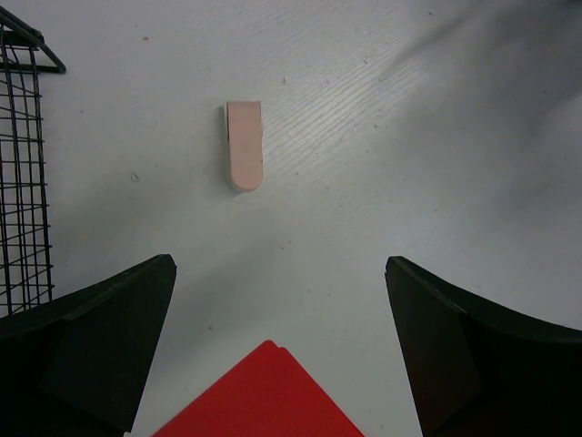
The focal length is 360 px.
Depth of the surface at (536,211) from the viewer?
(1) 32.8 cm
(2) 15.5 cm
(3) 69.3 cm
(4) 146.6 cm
(1) 32.8 cm
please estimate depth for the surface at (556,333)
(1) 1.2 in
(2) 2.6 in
(2) 2.6 in
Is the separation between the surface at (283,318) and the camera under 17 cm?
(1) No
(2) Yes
(1) No
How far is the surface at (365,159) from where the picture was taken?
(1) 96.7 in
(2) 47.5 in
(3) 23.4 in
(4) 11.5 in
(4) 11.5 in
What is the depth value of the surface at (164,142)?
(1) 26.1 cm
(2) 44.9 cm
(1) 26.1 cm
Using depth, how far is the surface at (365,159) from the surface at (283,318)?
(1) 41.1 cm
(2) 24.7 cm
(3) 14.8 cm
(3) 14.8 cm
